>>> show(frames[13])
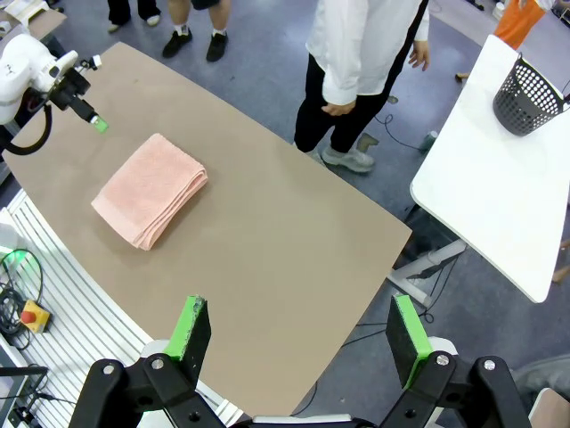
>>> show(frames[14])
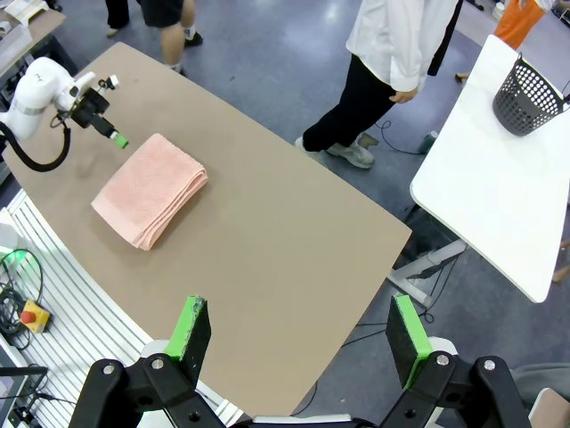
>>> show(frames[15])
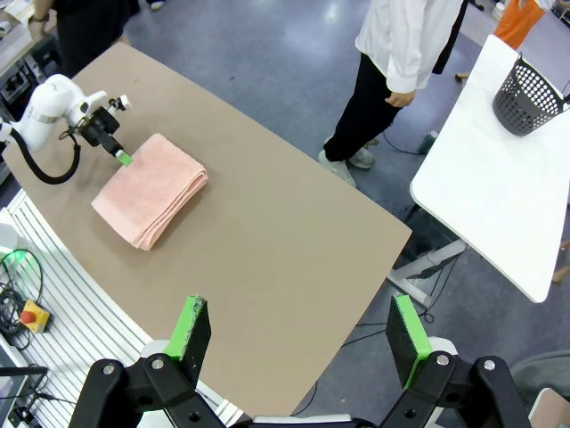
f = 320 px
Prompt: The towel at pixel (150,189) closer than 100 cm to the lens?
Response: yes

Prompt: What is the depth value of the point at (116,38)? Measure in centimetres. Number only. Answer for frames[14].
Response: 214

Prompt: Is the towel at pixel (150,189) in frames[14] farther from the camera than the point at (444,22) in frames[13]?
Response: no

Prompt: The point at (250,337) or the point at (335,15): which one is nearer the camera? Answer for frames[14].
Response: point at (250,337)

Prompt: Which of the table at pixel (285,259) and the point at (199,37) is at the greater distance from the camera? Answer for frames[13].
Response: point at (199,37)

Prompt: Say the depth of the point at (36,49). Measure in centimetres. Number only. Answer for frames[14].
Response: 152

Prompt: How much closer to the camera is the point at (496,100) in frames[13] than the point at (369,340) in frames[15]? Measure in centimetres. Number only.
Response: 59

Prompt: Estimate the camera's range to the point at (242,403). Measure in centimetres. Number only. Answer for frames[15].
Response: 63

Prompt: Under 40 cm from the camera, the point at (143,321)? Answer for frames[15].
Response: no

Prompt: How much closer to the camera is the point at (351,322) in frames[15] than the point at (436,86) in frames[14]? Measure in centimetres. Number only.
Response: 148

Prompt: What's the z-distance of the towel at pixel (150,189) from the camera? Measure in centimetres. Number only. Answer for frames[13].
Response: 71

